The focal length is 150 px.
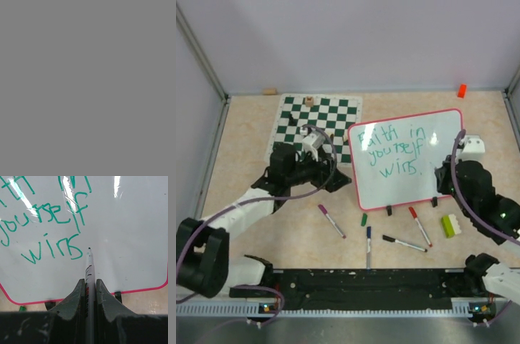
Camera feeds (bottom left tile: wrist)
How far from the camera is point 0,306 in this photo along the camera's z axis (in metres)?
0.393

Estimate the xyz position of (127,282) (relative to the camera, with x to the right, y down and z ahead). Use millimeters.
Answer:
(87, 43, 292)

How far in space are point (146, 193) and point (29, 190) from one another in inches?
6.75

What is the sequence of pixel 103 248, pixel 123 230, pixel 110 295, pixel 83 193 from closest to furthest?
pixel 110 295, pixel 83 193, pixel 123 230, pixel 103 248

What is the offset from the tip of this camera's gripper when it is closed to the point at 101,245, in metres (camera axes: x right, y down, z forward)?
(0.022, -0.047, 0.112)

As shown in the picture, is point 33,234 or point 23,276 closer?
point 33,234

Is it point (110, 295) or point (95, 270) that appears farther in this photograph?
point (95, 270)

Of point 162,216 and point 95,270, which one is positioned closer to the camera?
point 162,216

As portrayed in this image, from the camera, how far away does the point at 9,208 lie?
24.7 cm

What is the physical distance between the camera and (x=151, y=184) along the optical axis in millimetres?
204

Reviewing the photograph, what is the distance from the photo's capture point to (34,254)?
28.6cm

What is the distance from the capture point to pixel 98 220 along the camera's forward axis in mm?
239

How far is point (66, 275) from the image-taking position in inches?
11.91

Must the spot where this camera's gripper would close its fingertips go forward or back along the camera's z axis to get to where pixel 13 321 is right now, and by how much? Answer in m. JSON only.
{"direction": "back", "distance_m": 0.115}

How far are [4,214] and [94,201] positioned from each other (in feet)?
0.486

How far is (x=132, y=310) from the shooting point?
320 millimetres

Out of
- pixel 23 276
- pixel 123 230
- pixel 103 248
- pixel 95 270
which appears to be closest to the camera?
pixel 123 230

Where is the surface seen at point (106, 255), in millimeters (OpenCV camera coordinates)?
(40, -8, 269)

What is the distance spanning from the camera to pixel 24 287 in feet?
1.082

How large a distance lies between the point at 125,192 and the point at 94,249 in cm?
10.4

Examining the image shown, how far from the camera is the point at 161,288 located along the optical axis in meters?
0.317

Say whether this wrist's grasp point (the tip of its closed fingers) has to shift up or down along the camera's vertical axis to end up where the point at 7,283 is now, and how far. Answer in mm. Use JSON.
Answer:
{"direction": "down", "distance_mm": 28}

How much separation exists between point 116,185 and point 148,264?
0.474ft

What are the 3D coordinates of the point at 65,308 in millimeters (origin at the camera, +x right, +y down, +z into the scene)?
(-9, 24, 75)

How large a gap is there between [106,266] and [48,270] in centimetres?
11.2

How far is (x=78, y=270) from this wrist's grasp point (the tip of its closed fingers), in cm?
14.6

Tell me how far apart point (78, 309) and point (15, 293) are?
1.011 ft
